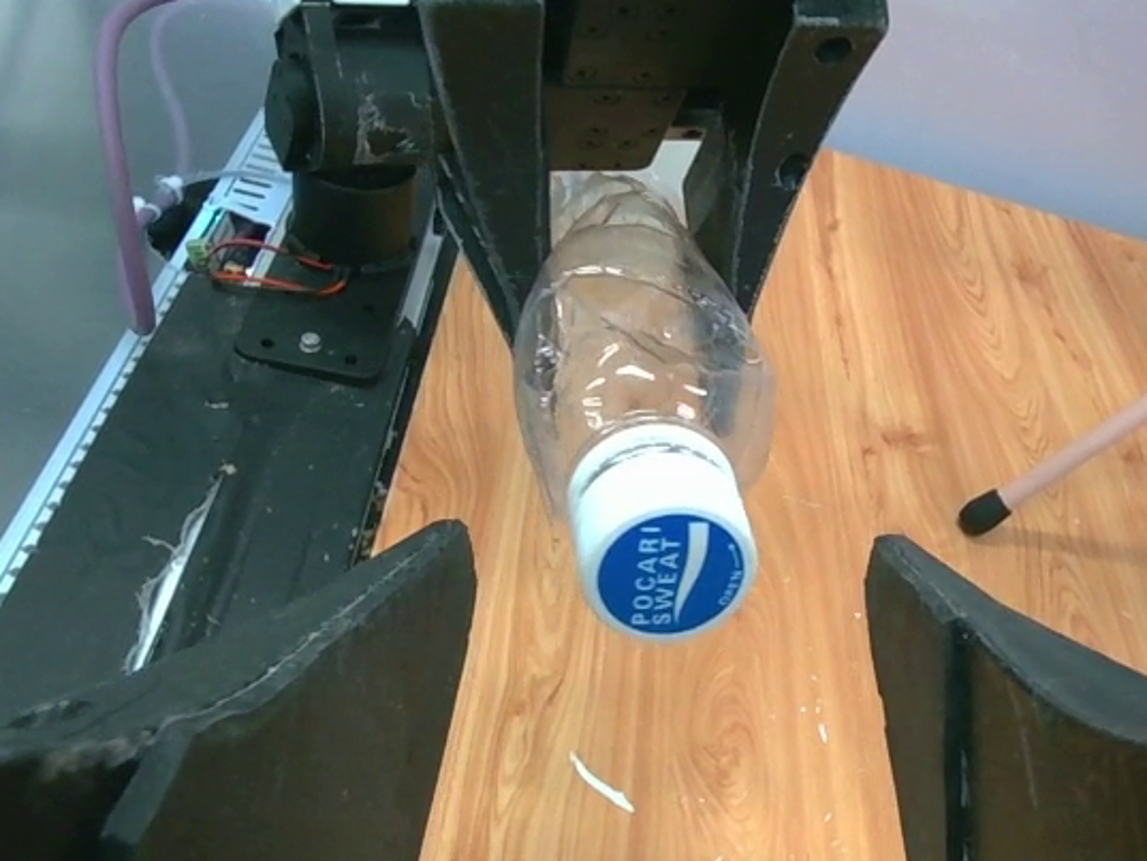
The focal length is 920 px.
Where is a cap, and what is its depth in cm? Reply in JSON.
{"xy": [665, 548], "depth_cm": 14.7}
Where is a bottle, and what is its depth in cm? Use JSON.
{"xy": [648, 383], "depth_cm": 17.9}
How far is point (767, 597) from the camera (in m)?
0.456
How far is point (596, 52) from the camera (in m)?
0.197
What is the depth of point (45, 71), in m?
0.542
